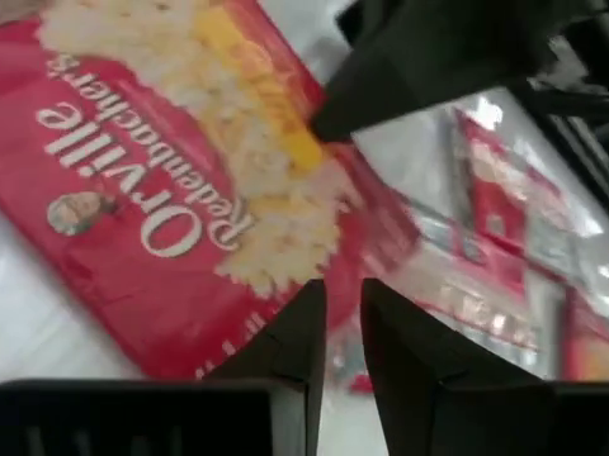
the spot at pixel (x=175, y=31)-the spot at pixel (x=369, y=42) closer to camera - the spot at pixel (x=175, y=31)
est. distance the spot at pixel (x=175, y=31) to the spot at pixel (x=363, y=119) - 69 mm
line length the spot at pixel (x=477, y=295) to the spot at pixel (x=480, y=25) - 127 mm
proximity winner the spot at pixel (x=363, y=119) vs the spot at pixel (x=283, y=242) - the spot at pixel (x=283, y=242)
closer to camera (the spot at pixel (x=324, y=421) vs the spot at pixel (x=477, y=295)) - the spot at pixel (x=324, y=421)
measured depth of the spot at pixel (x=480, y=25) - 141 mm
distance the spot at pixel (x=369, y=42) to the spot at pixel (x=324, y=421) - 135 mm
